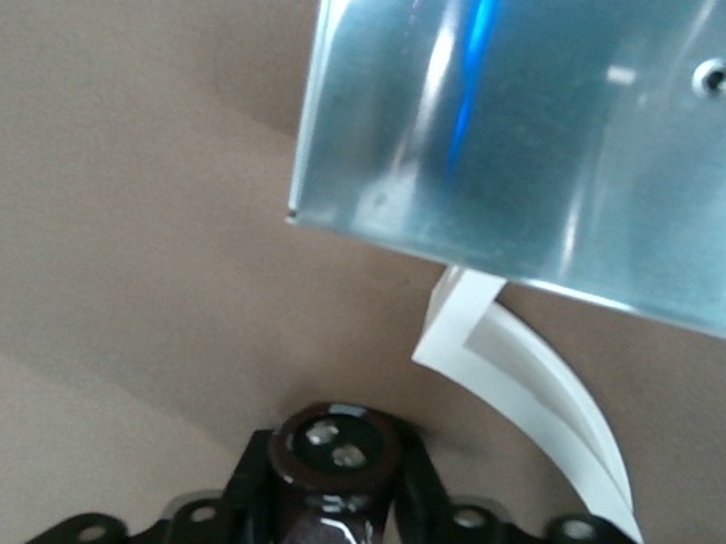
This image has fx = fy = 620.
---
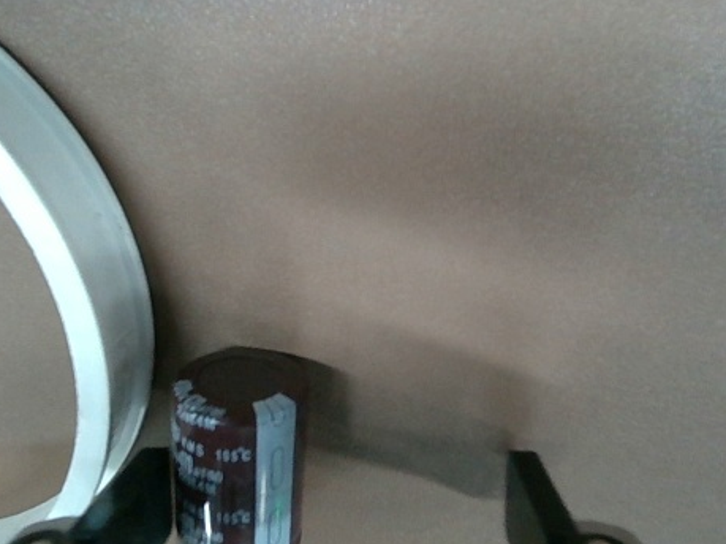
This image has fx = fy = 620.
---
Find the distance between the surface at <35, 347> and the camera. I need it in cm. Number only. 15.9
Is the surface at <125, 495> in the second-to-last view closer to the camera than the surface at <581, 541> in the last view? No
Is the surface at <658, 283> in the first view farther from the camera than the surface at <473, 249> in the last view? No
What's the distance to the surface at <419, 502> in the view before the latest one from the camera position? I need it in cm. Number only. 12.7
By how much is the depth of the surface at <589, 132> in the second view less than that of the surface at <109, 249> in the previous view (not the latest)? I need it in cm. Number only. 2.6
